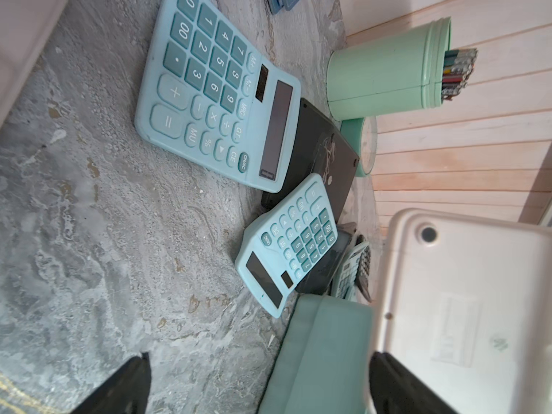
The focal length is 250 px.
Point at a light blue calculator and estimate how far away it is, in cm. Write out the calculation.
Pixel: (218, 104)
Edge pixels: (200, 164), (240, 32)
Size in the image = √((240 − 200)² + (164 − 32)²) = 138 px
Physical size ≈ 11.8 cm
Distance from the camera = focal length × physical size / size in the image = 250 × 11.8 / 138 = 21.4 cm
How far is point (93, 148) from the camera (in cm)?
15.7
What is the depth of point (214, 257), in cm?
24.8
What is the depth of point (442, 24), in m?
0.308
